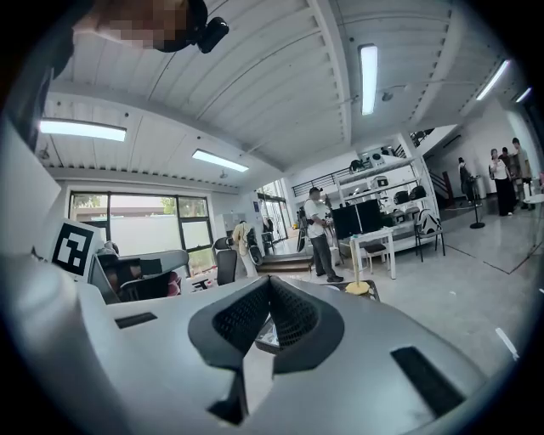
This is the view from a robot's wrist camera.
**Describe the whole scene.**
A fisheye view shows a bright, high-ceilinged workspace with large windows, desks, monitors and a tall set of shelves. Several people are standing in the room, including a small group on the right. Dark gripper jaws and a pale grey surface fill the foreground.

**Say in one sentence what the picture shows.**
The picture shows a wide-angle view past a gripper's dark jaws into a spacious indoor workspace with people, desks and shelves.

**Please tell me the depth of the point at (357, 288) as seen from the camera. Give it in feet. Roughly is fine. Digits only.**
2

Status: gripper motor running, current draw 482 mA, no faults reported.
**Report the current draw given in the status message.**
482 mA

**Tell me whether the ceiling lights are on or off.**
Switched on

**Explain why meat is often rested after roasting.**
Resting lets the juices settle back through the meat, so less is lost when it is carved.

